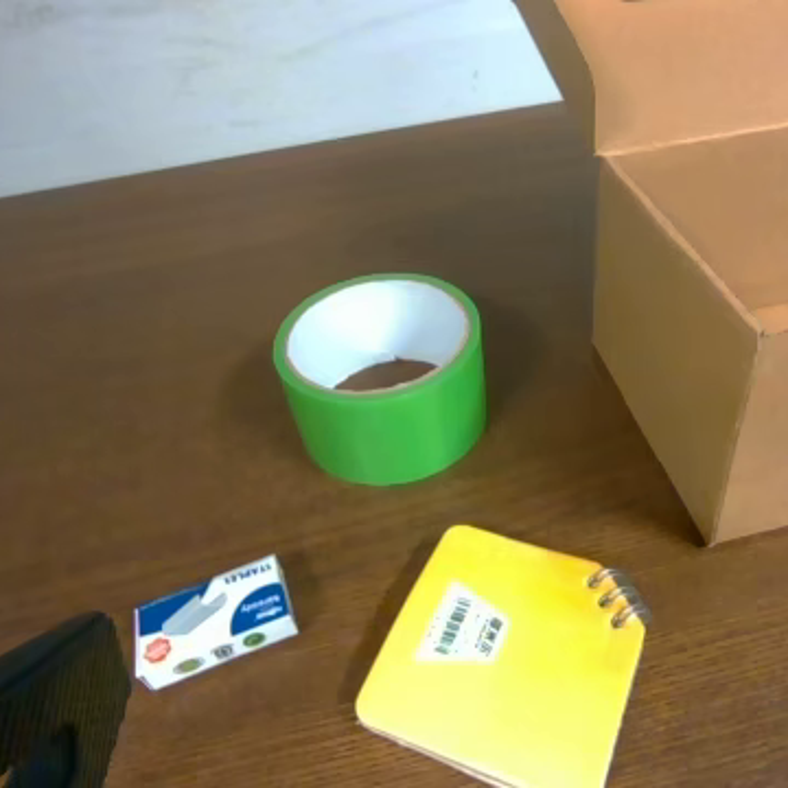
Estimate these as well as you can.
Question: Tell me the along-axis distance from the gripper's tips to the green tape roll.
1. 79.9 centimetres
2. 17.9 centimetres
3. 168.9 centimetres
4. 37.8 centimetres
Answer: 2. 17.9 centimetres

Question: Tell me how far the end effector's fingertips are from the yellow spiral notebook.
1. 26.6 centimetres
2. 14.1 centimetres
Answer: 2. 14.1 centimetres

Question: For alignment with the green tape roll, what lateral step should the arm take?
1. 3.5 centimetres to the right
2. 3.5 centimetres to the left
Answer: 2. 3.5 centimetres to the left

